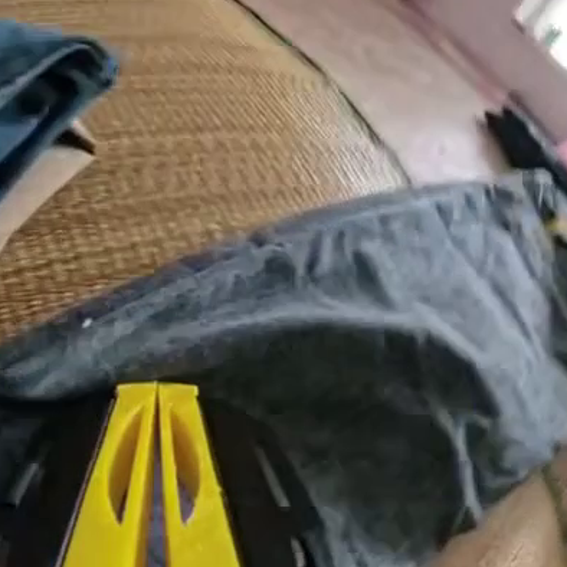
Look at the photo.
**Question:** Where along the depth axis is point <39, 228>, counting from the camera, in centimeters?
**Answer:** About 25.6 centimeters.

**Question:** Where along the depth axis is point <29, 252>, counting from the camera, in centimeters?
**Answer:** About 24.1 centimeters.

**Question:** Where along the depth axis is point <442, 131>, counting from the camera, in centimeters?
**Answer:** About 85.0 centimeters.

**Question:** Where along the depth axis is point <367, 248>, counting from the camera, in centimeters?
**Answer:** About 38.6 centimeters.

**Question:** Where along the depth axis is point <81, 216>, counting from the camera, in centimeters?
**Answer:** About 27.6 centimeters.

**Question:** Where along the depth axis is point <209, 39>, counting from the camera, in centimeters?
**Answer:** About 55.0 centimeters.

